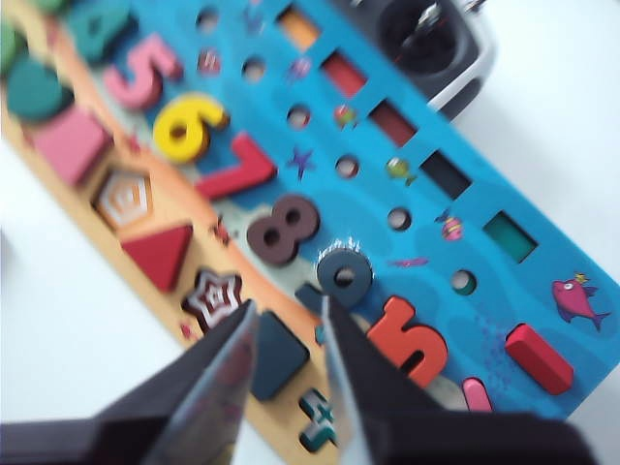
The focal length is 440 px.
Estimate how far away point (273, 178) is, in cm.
23.4
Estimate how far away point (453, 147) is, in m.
0.233
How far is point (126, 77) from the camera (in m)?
0.242
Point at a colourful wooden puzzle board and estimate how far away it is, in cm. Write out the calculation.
Location: (513, 294)
Edges: (169, 328), (409, 83)
Size in the image = √((409 - 169)² + (328 - 83)²) = 343 px
True size ≈ 18.3 cm
Depth = focal length × true size / size in the image = 440 × 18.3 / 343 = 23.5 cm
